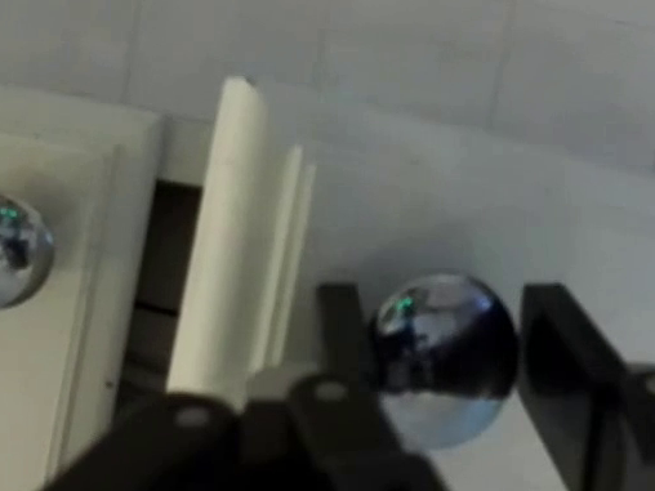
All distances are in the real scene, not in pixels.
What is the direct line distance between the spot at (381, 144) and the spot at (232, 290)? I get 1.4 inches.
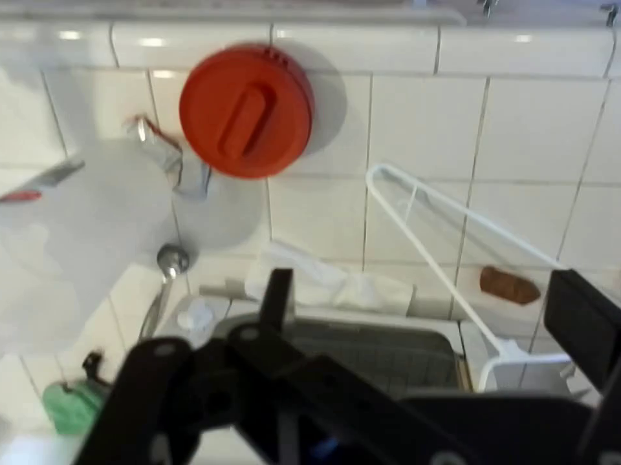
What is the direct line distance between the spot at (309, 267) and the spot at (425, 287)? I get 5.9 inches.
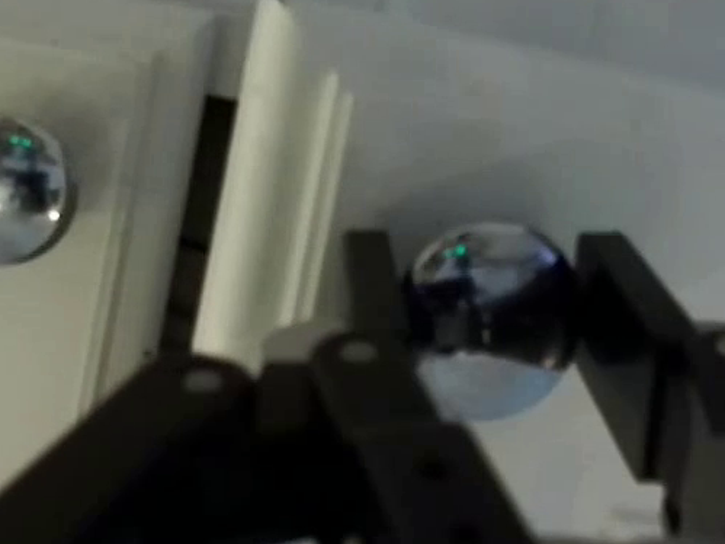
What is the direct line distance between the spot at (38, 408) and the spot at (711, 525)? I get 6.3 inches.
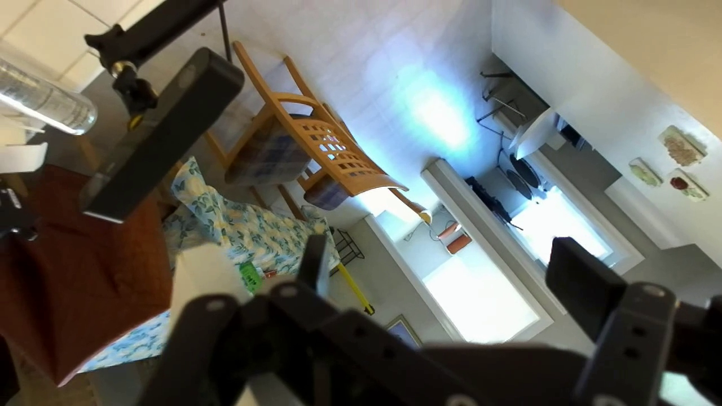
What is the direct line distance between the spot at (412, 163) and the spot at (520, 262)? I get 66.7 inches.
